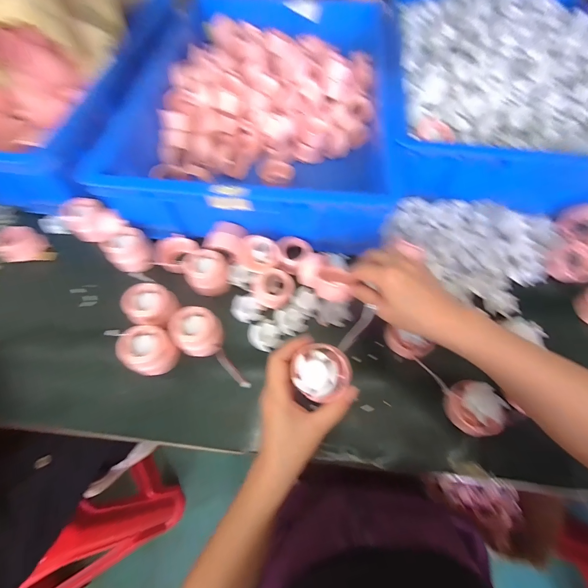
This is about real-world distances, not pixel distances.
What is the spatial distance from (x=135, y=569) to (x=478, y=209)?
1297 millimetres

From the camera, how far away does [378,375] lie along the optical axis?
0.39 meters

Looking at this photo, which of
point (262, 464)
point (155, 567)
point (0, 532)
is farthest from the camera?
point (155, 567)

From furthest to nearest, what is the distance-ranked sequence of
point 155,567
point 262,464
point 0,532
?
point 155,567 > point 0,532 > point 262,464

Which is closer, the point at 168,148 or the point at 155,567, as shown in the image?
the point at 168,148

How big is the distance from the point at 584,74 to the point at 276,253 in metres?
0.57

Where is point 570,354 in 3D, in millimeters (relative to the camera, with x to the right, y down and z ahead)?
(398, 87, 424)

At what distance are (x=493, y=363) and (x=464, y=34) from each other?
0.54 metres

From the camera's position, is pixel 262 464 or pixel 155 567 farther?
pixel 155 567

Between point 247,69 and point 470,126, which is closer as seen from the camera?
point 470,126

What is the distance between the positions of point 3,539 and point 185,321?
42.7 cm

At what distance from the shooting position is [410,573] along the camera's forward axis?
363 millimetres

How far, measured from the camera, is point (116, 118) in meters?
0.47

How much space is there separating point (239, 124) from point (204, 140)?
84 millimetres

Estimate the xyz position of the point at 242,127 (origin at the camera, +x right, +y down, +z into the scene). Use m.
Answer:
(-0.096, -0.308, 0.545)

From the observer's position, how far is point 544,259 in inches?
17.14

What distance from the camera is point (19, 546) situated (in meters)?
0.43

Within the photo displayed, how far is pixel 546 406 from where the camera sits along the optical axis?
269mm

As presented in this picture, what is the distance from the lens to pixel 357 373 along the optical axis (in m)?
0.39

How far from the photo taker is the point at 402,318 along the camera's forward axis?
1.017 ft

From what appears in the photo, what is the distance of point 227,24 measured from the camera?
62.5 centimetres

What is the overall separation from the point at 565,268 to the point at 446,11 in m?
0.51

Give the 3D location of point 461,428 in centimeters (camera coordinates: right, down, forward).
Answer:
(19.4, 15.5, 34.1)
